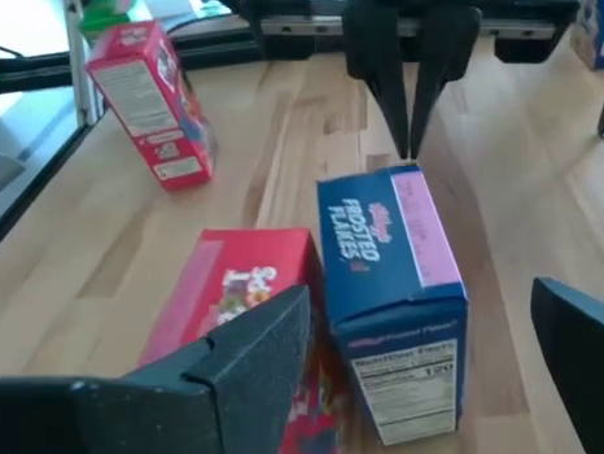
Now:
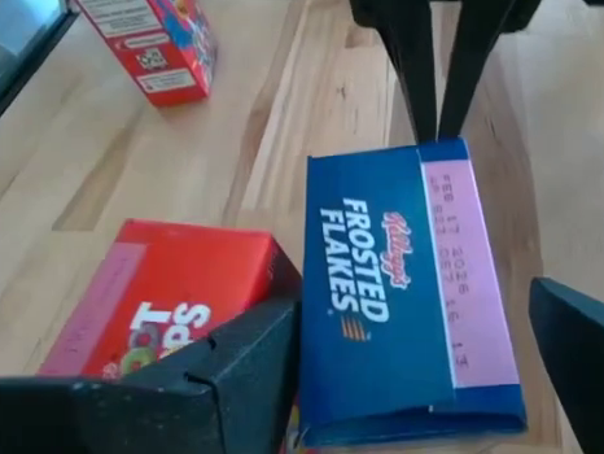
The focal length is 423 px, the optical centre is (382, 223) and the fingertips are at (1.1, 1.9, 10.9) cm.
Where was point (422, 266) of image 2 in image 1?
[397, 230]
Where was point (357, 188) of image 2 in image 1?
[352, 195]
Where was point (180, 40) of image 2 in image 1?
[192, 135]
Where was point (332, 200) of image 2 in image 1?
[335, 201]
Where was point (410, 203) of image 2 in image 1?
[386, 197]
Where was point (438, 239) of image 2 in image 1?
[406, 215]
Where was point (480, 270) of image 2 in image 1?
[433, 228]
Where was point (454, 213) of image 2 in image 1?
[415, 201]
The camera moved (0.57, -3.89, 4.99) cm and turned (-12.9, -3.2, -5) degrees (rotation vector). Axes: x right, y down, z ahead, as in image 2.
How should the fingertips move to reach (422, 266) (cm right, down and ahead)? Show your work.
In image 1: (397, 230)
Lens distortion: small
Without the rotation = (397, 230) rotated by (12.9, 3.2, 5) degrees = (425, 136)
Shift in y = 136 − 266 = -130 px
Pixels from centre = 136 − 223 = -87 px
Depth = (focal length × move down − pixels from centre × move ahead) / shift = (423 × (-3.89) − (-87) × 4.99) / (-130) = (-1645.47 − (-434.13)) / (-130) = -1211.34 / (-130) = 9.3 cm
Right of the camera = (x − centre x) × depth / focal length = (422 − 382) × 9.3 / 423 = 0.9 cm
Down from the camera = (y − centre y) × depth / focal length = (266 − 223) × 9.3 / 423 = 0.9 cm
From the fingertips = (right, down, depth) − fingertips = (0.9, 0.9, 9.3) − (1.1, 1.9, 10.9) = (-0.2, -1.0, -1.6) cm
Would the fingertips close on that exact spot? maybe
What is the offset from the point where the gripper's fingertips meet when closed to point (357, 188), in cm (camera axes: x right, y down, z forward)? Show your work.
In image 1: (352, 195)
Lens distortion: small
Without the rotation = (352, 195) rotated by (12.9, 3.2, 5) degrees = (382, 95)
Shift in y = 95 − 188 = -93 px
Pixels from centre = 95 − 223 = -128 px
Depth = (focal length × move down − pixels from centre × move ahead) / shift = (423 × (-3.89) − (-128) × 4.99) / (-93) = (-1645.47 − (-638.72)) / (-93) = -1006.75 / (-93) = 10.8 cm
Right of the camera = (x − centre x) × depth / focal length = (357 − 382) × 10.8 / 423 = -0.6 cm
Down from the camera = (y − centre y) × depth / focal length = (188 − 223) × 10.8 / 423 = -0.9 cm
From the fingertips = (right, down, depth) − fingertips = (-0.6, -0.9, 10.8) − (1.1, 1.9, 10.9) = (-1.7, -2.8, -0.1) cm
Would the fingertips close on that exact spot? no
